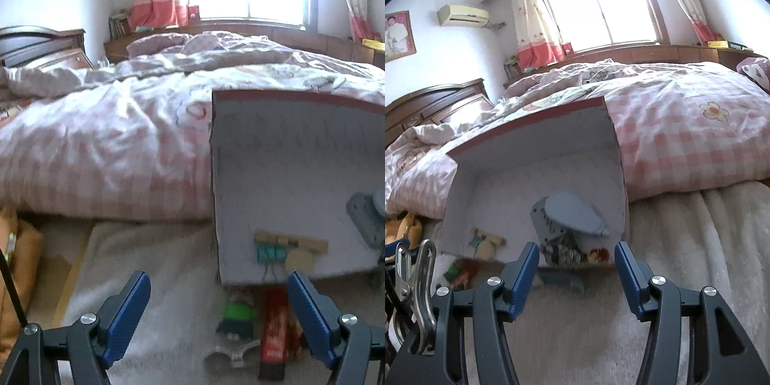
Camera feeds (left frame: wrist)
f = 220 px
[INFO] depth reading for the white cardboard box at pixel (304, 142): 24 centimeters
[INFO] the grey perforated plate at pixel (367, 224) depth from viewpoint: 19 centimeters
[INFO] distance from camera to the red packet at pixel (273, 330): 14 centimeters
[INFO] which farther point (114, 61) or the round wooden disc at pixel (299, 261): point (114, 61)
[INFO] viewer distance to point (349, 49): 152 centimeters
